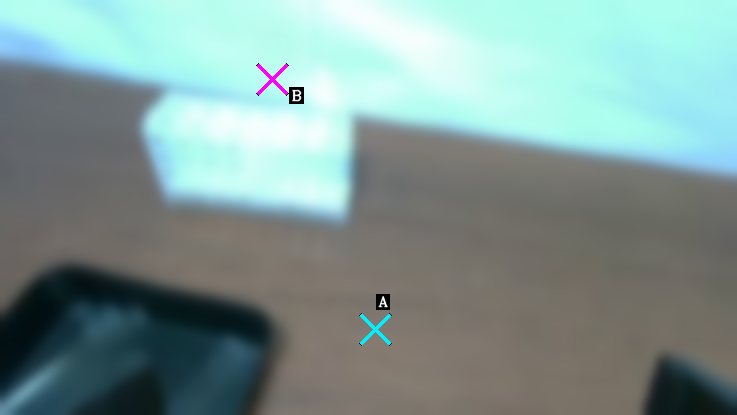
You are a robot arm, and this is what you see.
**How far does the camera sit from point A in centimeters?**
41.0 centimetres.

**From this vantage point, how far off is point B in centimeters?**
Close to 62.6 centimetres.

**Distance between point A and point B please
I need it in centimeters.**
I get 35.6 centimetres.

